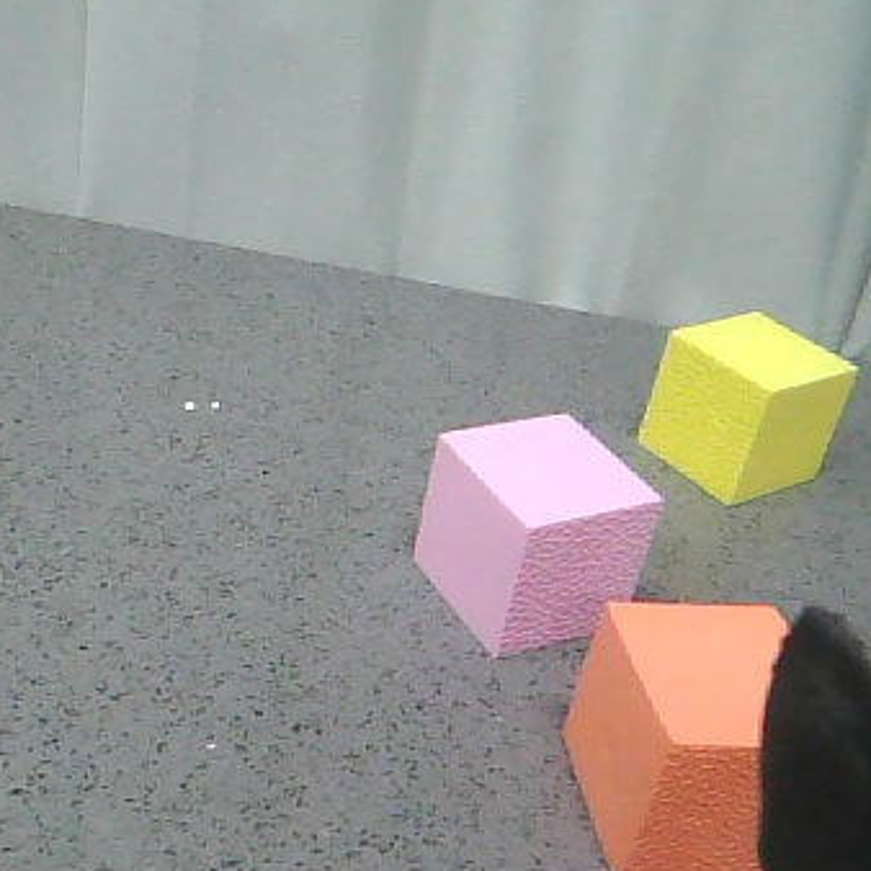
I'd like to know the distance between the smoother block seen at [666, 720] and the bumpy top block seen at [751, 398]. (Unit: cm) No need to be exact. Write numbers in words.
Twenty-three centimetres.

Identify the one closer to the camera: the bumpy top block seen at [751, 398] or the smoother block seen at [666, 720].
The smoother block.

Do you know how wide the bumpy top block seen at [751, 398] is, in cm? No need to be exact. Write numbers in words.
Eight centimetres.

